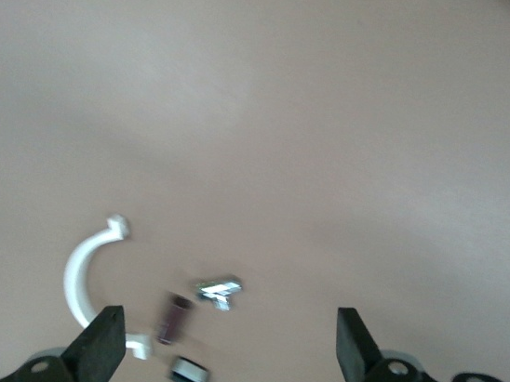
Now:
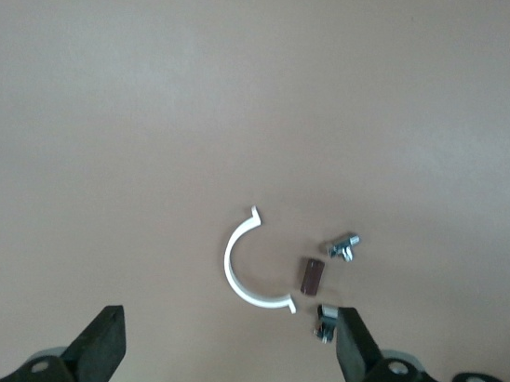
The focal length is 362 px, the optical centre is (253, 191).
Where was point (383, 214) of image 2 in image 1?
[278, 262]
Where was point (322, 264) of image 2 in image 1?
[191, 306]
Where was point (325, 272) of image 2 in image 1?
[192, 317]
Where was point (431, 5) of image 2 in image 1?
[386, 13]
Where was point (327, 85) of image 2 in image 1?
[237, 86]
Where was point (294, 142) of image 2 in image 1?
[185, 148]
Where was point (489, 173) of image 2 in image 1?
[422, 243]
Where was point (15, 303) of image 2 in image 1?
out of view
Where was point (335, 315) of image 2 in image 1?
[189, 375]
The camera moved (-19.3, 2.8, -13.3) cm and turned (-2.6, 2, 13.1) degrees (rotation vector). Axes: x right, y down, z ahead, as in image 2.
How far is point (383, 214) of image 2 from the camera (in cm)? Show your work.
Same point in image 1: (278, 262)
Lens distortion: small
Corrected for the turn = (278, 262) rotated by (2.6, -2, -13.1) degrees = (279, 239)
Disparity in x = 279 - 383 = -104 px
Pixels from centre = 279 - 253 = 26 px
Depth = (focal length × move right - pixels from centre × move ahead) / disparity = (362 × (-19.3) - 26 × (-13.3)) / (-104) = (-6986.6 - (-345.8)) / (-104) = -6640.8 / (-104) = 63.9 cm
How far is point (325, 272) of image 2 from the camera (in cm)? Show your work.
Same point in image 1: (192, 317)
Lens distortion: small
Corrected for the turn = (192, 317) rotated by (2.6, -2, -13.1) degrees = (208, 311)
Disparity in x = 208 - 325 = -117 px
Pixels from centre = 208 - 253 = -45 px
Depth = (focal length × move right - pixels from centre × move ahead) / disparity = (362 × (-19.3) - (-45) × (-13.3)) / (-117) = (-6986.6 - 598.5) / (-117) = -7585.1 / (-117) = 64.8 cm
